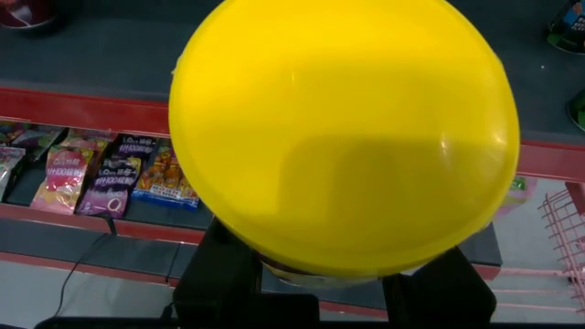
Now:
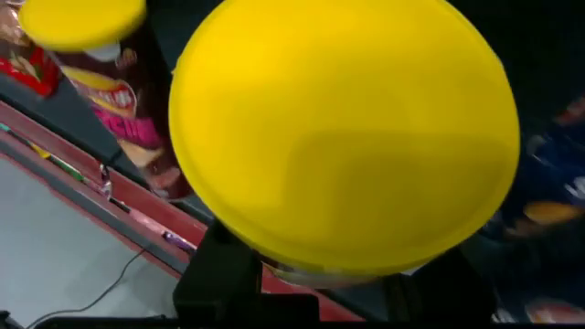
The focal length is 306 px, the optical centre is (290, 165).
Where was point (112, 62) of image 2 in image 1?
out of view
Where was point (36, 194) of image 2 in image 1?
out of view
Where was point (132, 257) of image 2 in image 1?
[69, 277]
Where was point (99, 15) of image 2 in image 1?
out of view
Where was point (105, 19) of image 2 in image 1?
out of view
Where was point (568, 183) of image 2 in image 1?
out of view
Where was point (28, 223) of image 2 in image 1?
out of view
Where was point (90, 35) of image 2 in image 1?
out of view
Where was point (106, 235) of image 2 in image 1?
[32, 267]
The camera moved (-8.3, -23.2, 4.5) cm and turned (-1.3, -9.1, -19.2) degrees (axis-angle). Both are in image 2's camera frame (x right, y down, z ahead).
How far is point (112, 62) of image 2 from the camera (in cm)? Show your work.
Match in image 1: out of view, so can't triangulate
Depth by eye ≈ 18.8 cm
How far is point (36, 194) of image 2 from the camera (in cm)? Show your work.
Match in image 1: out of view, so can't triangulate
Depth by eye ≈ 130.0 cm
